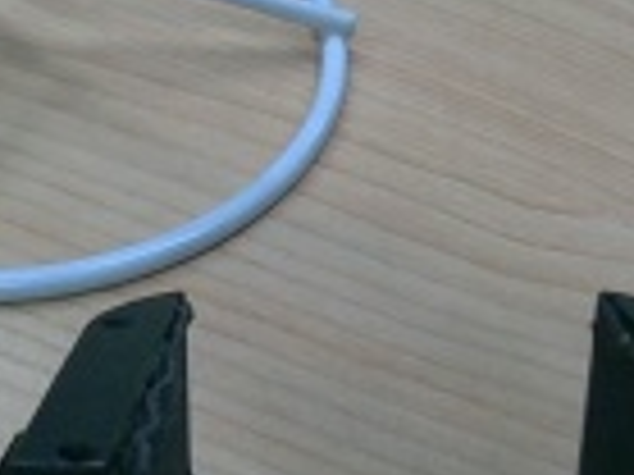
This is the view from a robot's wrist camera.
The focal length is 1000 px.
Measured from the camera, the point at (212,166) is 19 cm away.
The point at (376,363) appears at a camera distance of 16 cm.
Measured point to point, the point at (212,166) and the point at (376,363) are 5 cm apart.
Relative to the camera, the point at (412,153) sits at a depth of 20 cm.
From the lens, the point at (508,194) is about 19 cm away.
The z-distance from the camera to the point at (25,226) is 18 cm.
The depth of the point at (545,153) is 20 cm.
The direct distance between the point at (508,194) and the point at (412,153) works out to 2 cm.
